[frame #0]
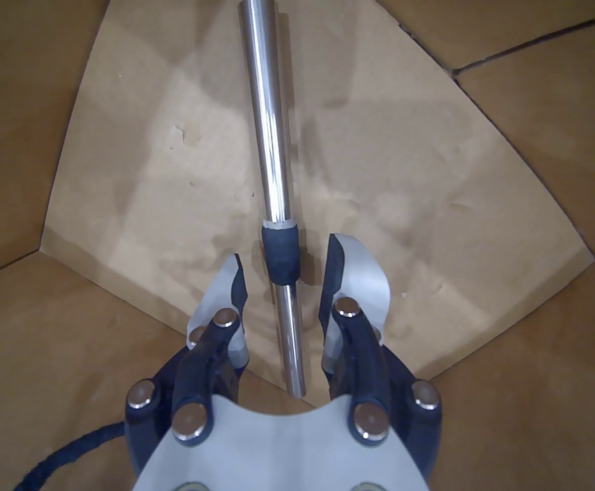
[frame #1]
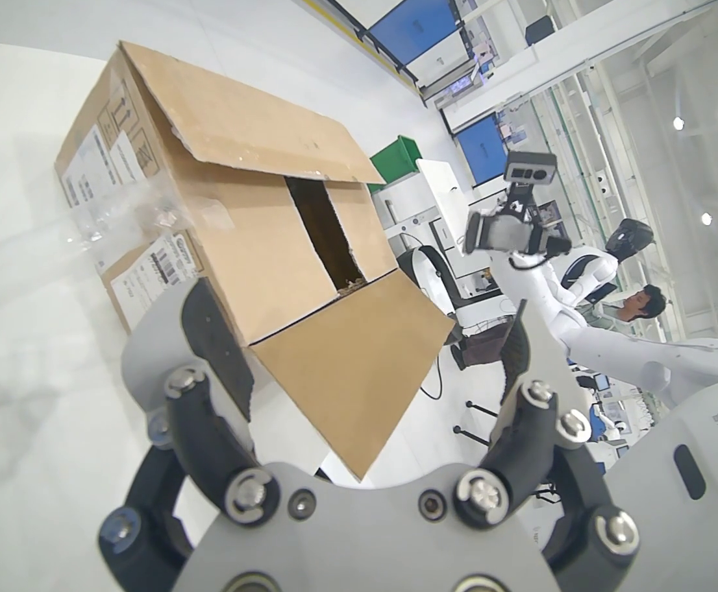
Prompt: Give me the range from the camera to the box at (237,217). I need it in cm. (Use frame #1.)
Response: 24.6

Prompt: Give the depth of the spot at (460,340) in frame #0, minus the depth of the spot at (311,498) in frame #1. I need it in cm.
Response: 10.4

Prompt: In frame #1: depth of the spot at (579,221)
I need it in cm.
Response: 497.2

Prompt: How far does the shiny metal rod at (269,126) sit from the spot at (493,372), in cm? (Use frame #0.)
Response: 20.3

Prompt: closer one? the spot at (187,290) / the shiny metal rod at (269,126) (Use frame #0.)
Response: shiny metal rod at (269,126)

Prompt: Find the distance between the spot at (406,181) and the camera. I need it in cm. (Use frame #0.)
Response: 12.4

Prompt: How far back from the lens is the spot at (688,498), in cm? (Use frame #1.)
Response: 27.3

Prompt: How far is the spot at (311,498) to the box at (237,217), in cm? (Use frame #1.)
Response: 22.8

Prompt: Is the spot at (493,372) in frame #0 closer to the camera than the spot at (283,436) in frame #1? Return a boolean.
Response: True

